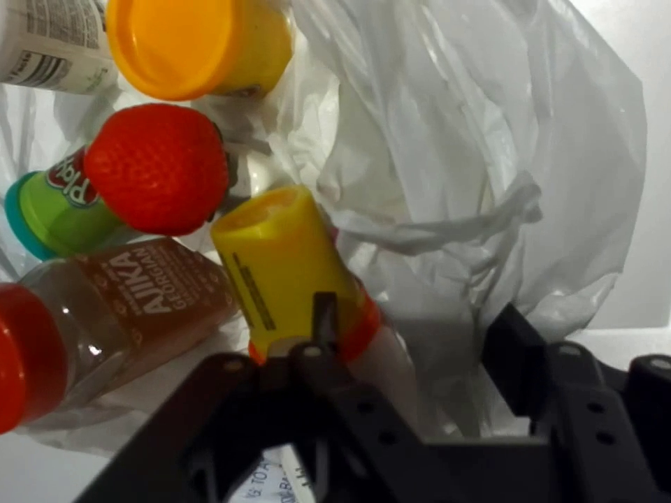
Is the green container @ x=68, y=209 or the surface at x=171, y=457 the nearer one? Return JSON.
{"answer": "surface at x=171, y=457"}

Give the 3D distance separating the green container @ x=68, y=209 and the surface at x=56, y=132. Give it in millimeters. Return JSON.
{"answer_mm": 67}

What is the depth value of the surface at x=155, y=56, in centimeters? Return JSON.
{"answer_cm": 17.1}

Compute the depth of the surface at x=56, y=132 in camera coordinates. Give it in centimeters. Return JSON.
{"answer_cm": 25.5}

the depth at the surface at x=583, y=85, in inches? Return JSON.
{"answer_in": 5.9}

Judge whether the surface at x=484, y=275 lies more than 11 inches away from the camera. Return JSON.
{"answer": false}

